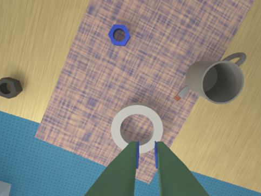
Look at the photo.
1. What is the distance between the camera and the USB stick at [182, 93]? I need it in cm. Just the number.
37.5
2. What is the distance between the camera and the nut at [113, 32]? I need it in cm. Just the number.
34.6
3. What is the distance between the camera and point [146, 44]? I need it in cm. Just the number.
36.4
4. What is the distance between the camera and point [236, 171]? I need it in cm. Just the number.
41.8
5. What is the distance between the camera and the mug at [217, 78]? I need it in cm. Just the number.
36.5
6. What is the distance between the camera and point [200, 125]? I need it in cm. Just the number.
39.6
